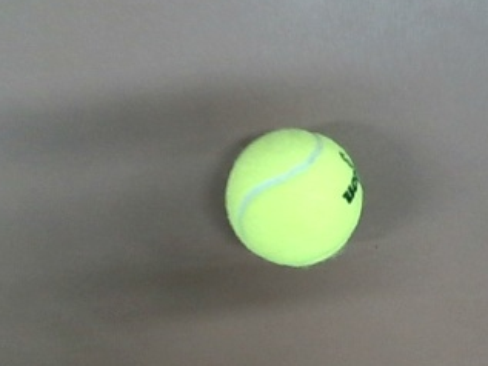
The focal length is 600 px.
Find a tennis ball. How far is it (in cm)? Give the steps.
Position in the image: (293, 185)
Edge pixels: (272, 261), (315, 133)
Apparent size = sqrt((315 - 272)^2 + (261 - 133)^2) = 135 px
Physical size ≈ 6.2 cm
Distance from the camera = focal length * physical size / apparent size = 600 * 6.2 / 135 = 27.6 cm
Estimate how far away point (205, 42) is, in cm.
29.9
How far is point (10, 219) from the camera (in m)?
0.325
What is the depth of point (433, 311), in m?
0.337
